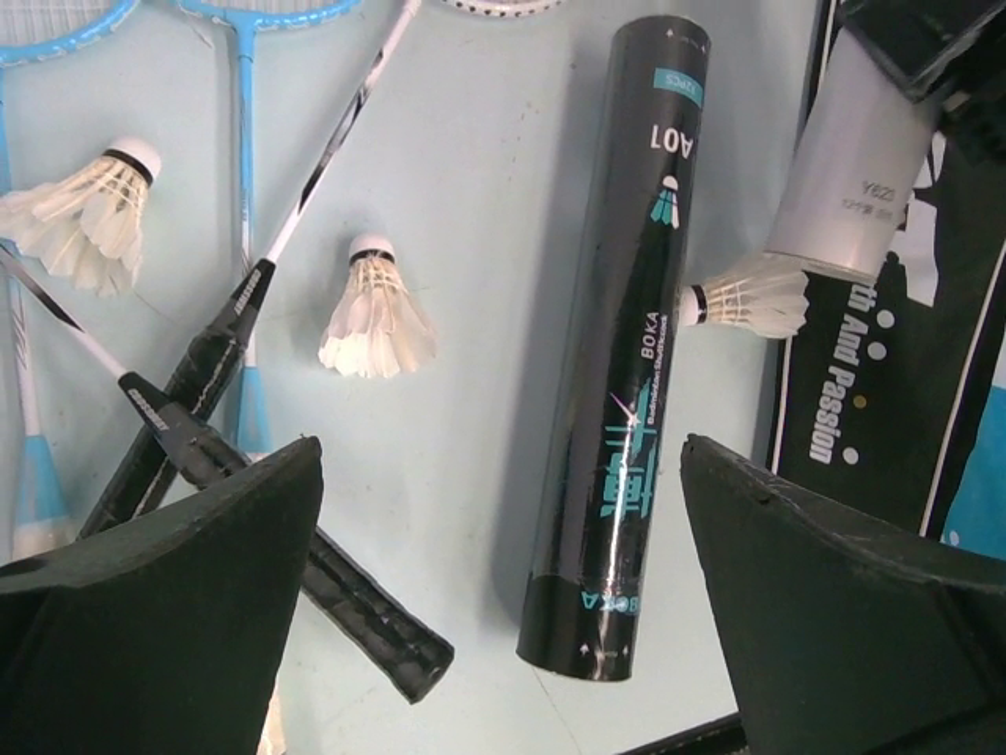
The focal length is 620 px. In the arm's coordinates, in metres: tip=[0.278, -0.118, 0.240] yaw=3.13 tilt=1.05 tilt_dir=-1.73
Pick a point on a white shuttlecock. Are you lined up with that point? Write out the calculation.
White shuttlecock: pixel (379, 337)
Spot straight below the gripper: (415, 468)
Gap right in the image ≈ -0.024 m
Gap up in the image ≈ 0.071 m
Image right, in the arm's axes = (cos(yaw), sin(yaw)) = (cos(3.13), sin(3.13)) = (-1.000, 0.012)
Image up, in the arm's axes = (-sin(yaw), cos(yaw)) = (-0.012, -1.000)
Move = gap right × image right + gap up × image up = -0.024 × (-1.000, 0.012) + 0.071 × (-0.012, -1.000) = (0.023, -0.071) m
Target = tip + move = (0.278, -0.118) + (0.023, -0.071) = (0.301, -0.189) m
Length of the move = √(0.023² + (-0.071)²) = 0.075 m
Lined up (within 0.02 m)? 0.075 ≥ 0.02, so no
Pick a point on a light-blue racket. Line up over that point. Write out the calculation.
Light-blue racket: pixel (40, 30)
Spot straight below the gripper: (415, 468)
Gap right in the image ≈ -0.214 m
Gap up in the image ≈ 0.245 m
Image right, in the arm's axes = (cos(yaw), sin(yaw)) = (cos(3.13), sin(3.13)) = (-1.000, 0.012)
Image up, in the arm's axes = (-sin(yaw), cos(yaw)) = (-0.012, -1.000)
Move = gap right × image right + gap up × image up = -0.214 × (-1.000, 0.012) + 0.245 × (-0.012, -1.000) = (0.211, -0.248) m
Target = tip + move = (0.278, -0.118) + (0.211, -0.248) = (0.489, -0.366) m
Length of the move = √(0.211² + (-0.248)²) = 0.326 m
Lined up before the move (within 0.02 m)? 0.326 ≥ 0.02, so no
